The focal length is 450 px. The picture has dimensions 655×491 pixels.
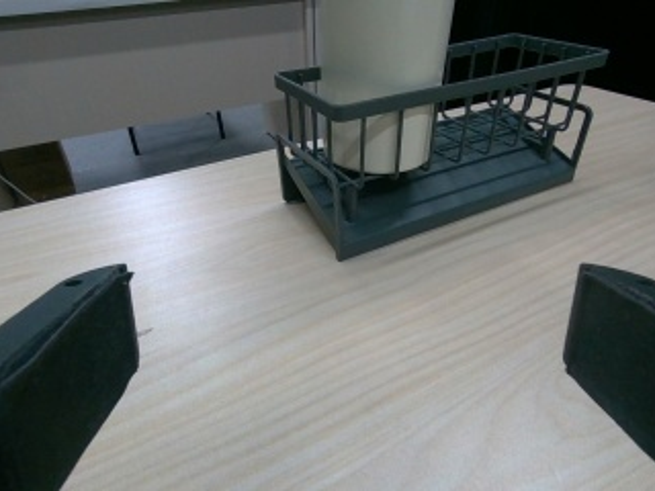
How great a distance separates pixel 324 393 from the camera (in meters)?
0.216

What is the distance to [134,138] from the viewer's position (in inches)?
82.27

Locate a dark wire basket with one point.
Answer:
(455, 154)

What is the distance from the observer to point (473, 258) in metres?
0.302

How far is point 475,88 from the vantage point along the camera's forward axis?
283mm

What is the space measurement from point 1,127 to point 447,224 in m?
1.481

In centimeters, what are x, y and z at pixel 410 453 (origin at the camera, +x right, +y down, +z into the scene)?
(3.5, 8.9, 19.1)

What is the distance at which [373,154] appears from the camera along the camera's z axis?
0.290m

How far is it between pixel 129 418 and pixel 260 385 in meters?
0.063

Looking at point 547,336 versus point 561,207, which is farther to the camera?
point 561,207

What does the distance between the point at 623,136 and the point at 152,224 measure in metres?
0.475

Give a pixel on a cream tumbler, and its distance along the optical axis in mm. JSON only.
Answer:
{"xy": [383, 84], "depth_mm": 266}

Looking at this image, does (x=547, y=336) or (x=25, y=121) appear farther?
(x=25, y=121)

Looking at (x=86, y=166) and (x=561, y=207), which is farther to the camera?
(x=86, y=166)

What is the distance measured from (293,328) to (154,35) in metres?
1.396

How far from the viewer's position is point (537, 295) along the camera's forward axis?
0.270 metres

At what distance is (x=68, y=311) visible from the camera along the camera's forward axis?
0.069 m

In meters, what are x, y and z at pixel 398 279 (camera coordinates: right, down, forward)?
(0.045, 0.022, 0.286)

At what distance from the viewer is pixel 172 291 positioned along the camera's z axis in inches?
11.14
